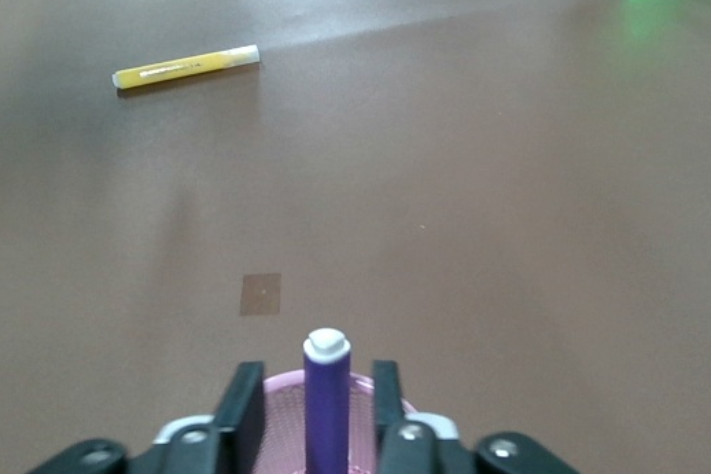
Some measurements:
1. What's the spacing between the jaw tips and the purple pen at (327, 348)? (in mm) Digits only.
15
